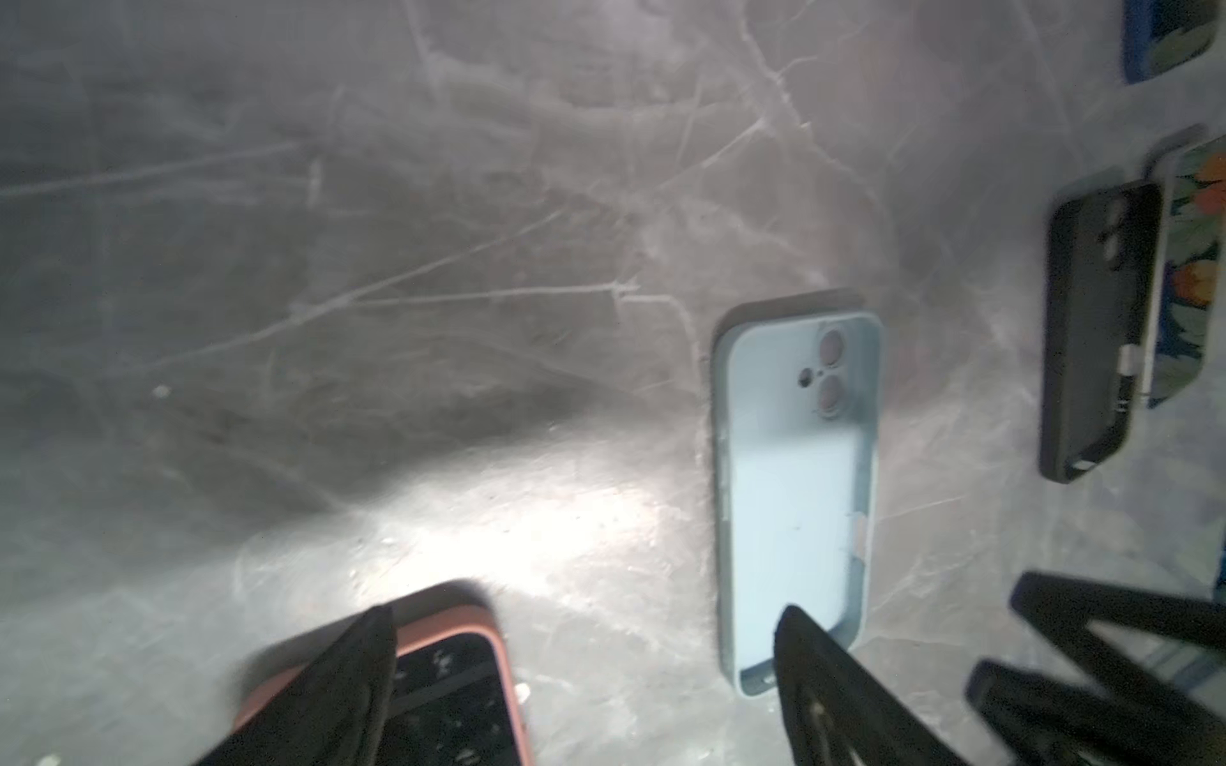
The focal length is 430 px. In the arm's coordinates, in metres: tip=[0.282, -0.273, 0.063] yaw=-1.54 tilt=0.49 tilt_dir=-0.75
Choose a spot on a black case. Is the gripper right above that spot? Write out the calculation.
Black case: at (1094, 332)
Spot straight below the gripper: (527, 529)
Offset right in the picture ≈ 0.316 m
Offset up in the picture ≈ 0.061 m
Picture right, in the arm's axes = (cos(yaw), sin(yaw)) = (cos(-1.54), sin(-1.54)) = (0.031, -1.000)
Picture up, in the arm's axes = (-sin(yaw), cos(yaw)) = (1.000, 0.031)
Move = offset right * picture right + offset up * picture up = 0.316 * (0.031, -1.000) + 0.061 * (1.000, 0.031) = (0.071, -0.314) m
Goal = tip + move = (0.282, -0.273) + (0.071, -0.314) = (0.353, -0.587) m
Length of the move = sqrt(0.071^2 + (-0.314)^2) = 0.322 m
Lined up (within 0.02 m)? 0.322 >= 0.02, so no
